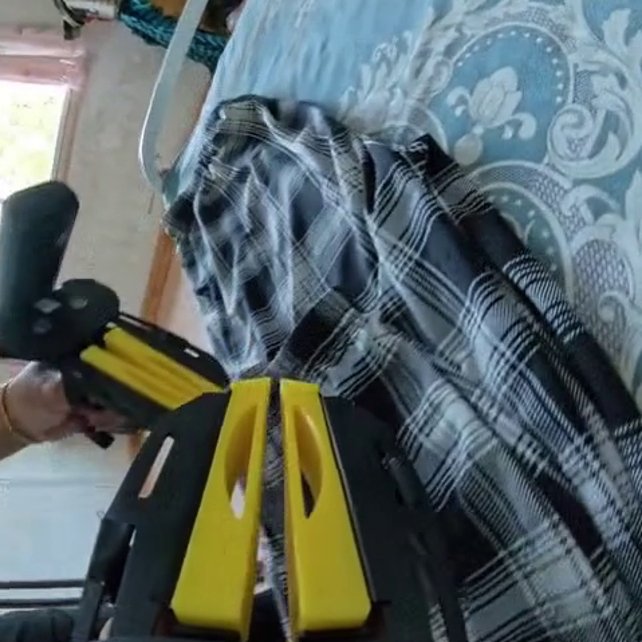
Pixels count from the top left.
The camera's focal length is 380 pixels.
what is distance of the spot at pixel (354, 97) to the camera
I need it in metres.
Approximately 0.269 m
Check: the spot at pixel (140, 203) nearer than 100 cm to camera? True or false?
False
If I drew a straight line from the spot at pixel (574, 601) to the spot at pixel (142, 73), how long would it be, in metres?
Approximately 2.642 m
